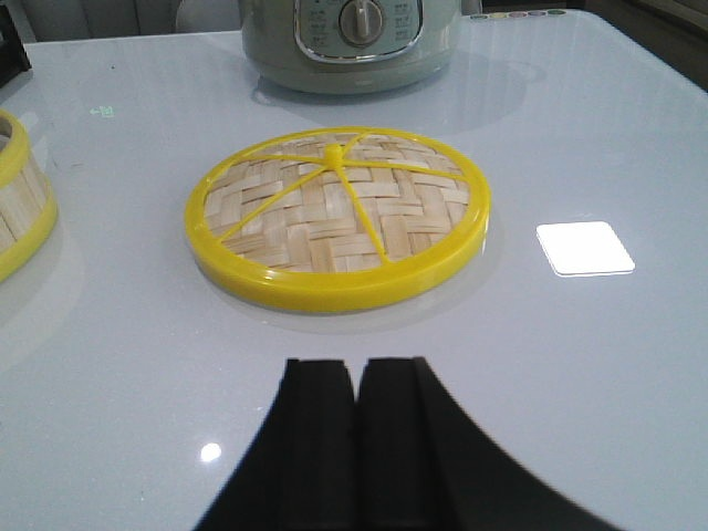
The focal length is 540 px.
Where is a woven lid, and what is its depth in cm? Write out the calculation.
Pixel: (343, 218)
Edge pixels: (188, 233), (489, 205)
Size in the image = √((489 - 188)² + (233 - 205)²) = 302 px
Actual size ≈ 20.8 cm
Depth = focal length · actual size / size in the image = 540 · 20.8 / 302 = 37.2 cm
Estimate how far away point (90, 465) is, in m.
0.258
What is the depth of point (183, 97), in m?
0.613
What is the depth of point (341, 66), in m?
0.533
